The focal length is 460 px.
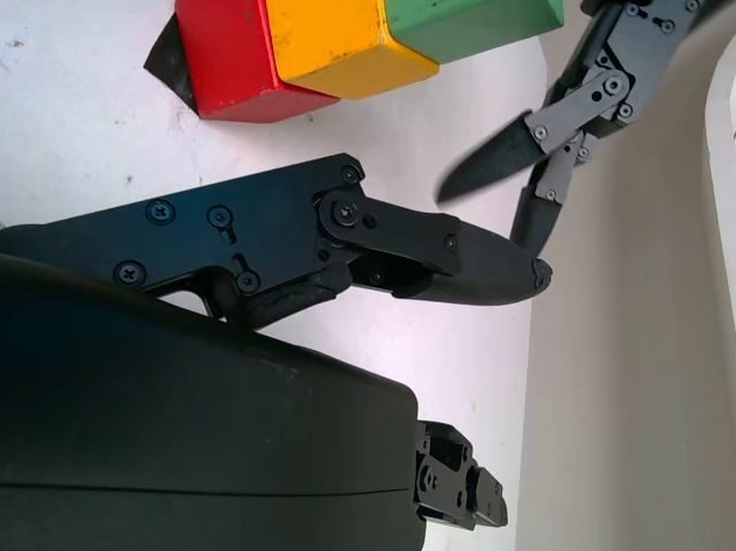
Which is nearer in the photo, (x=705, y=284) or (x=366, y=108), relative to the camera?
(x=366, y=108)

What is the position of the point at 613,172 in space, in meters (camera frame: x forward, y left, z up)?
(0.895, -0.489, 0.205)

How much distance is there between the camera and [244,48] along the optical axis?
17.6 centimetres

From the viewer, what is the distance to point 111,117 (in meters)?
0.167

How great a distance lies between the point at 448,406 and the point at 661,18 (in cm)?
32.5

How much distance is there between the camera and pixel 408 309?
1.182 feet

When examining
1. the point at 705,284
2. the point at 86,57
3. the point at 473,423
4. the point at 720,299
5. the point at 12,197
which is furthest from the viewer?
the point at 705,284

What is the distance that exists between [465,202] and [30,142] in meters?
0.401

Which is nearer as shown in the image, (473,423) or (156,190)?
(156,190)

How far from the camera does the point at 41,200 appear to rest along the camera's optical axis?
14.7cm

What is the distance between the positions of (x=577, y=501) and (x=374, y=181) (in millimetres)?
631

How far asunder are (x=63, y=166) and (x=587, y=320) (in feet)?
2.659

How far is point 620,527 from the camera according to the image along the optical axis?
0.645 meters

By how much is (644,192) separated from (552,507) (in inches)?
23.16

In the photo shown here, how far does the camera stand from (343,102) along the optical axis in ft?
0.967

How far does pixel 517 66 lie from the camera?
0.709 metres

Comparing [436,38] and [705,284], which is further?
[705,284]

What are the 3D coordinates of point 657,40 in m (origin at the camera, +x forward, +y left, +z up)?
(0.195, -0.126, 0.103)

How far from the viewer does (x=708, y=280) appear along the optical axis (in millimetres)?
723

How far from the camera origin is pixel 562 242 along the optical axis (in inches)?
34.38

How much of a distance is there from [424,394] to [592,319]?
53.6 centimetres

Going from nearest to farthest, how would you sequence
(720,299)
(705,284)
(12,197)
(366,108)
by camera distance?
(12,197) → (366,108) → (720,299) → (705,284)

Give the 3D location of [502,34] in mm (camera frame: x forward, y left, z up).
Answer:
(160, -48, 86)
